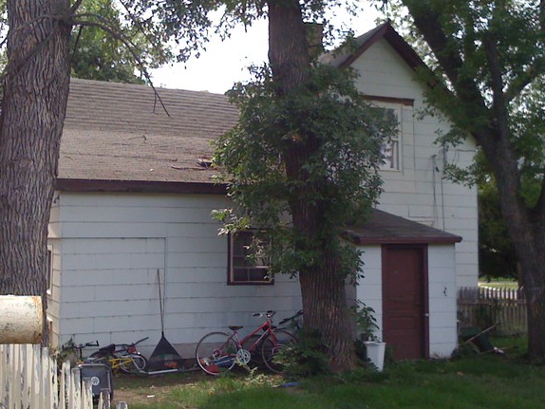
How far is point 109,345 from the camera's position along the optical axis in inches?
521

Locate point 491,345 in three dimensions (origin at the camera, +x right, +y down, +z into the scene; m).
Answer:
(4.28, 2.77, 15.09)

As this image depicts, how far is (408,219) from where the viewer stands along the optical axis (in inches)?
667

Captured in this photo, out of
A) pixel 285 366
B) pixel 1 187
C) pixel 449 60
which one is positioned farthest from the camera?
pixel 449 60

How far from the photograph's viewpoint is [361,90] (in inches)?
665

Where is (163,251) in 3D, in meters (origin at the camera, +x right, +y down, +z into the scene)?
(-2.00, 0.88, 14.26)

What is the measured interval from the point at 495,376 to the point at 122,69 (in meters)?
19.3

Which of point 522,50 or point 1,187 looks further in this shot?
point 522,50

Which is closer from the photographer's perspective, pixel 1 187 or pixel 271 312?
pixel 1 187

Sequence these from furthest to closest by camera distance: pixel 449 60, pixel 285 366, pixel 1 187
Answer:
pixel 449 60 > pixel 285 366 > pixel 1 187

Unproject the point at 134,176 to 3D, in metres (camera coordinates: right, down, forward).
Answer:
(-2.49, -0.51, 13.93)

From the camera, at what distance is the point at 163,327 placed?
14063 mm

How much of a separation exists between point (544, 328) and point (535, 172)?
295cm

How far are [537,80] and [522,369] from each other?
5.42 meters

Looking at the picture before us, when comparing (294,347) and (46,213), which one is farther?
(294,347)

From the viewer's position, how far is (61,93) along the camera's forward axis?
717 centimetres

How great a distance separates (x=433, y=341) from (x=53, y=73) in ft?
31.9

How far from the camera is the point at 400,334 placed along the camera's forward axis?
14.4 metres

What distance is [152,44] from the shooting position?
1005 cm

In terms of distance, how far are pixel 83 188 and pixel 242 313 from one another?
392cm

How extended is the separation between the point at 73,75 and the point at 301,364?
1838 cm

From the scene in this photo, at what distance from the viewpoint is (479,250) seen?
978 inches

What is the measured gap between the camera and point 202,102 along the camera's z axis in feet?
62.1
